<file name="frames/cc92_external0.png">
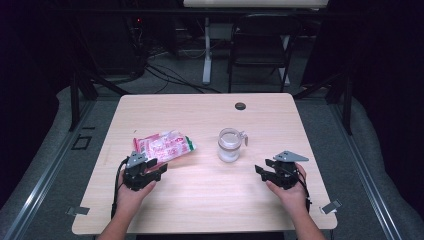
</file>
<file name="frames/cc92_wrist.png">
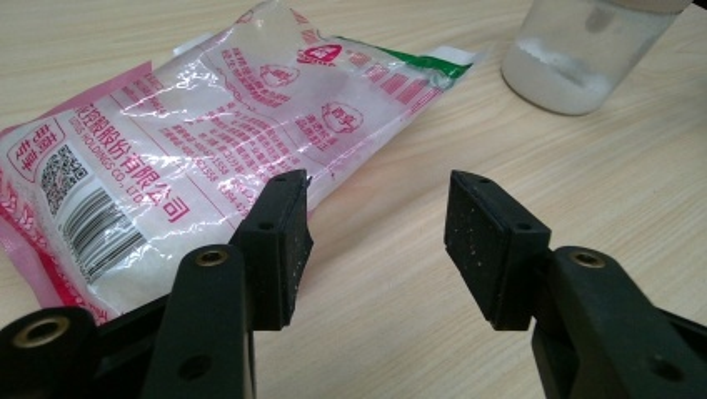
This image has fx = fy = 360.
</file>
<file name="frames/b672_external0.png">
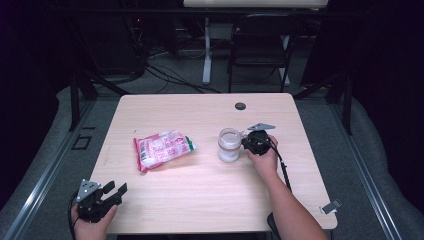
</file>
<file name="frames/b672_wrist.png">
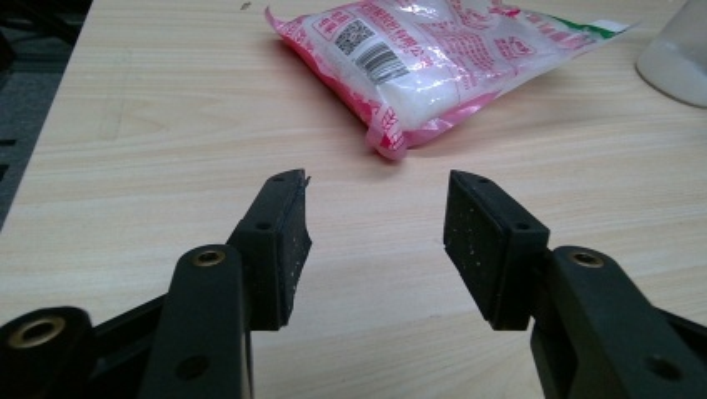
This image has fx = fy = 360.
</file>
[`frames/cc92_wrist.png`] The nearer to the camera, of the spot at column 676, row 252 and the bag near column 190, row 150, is the bag near column 190, row 150.
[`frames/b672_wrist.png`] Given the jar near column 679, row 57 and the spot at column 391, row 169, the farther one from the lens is the jar near column 679, row 57.
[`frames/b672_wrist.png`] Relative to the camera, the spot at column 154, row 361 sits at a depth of 5 cm.
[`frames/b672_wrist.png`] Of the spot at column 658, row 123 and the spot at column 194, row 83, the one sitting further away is the spot at column 658, row 123.
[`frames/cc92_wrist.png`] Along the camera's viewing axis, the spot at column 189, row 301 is 6 cm out.
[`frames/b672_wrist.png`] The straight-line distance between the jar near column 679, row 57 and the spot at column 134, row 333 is 40 cm.
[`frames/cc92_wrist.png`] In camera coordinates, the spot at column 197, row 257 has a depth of 7 cm.
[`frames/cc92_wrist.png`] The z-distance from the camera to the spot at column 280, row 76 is 19 cm.
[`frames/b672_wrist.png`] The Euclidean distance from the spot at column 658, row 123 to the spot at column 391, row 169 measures 23 cm.
